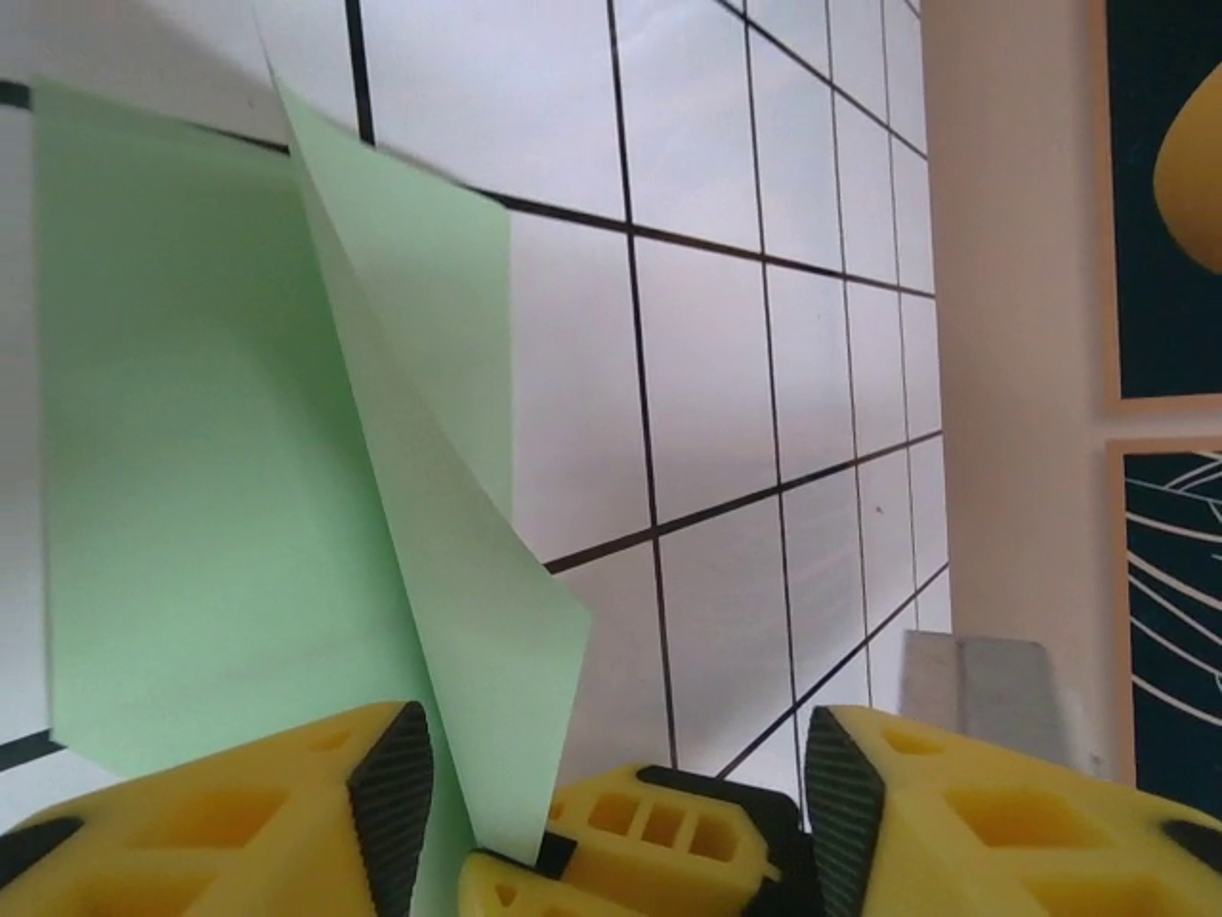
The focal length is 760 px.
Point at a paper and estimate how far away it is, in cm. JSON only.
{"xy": [235, 597], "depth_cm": 14.1}
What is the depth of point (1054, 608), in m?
0.609
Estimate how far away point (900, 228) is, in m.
0.487
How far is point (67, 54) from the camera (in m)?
0.121
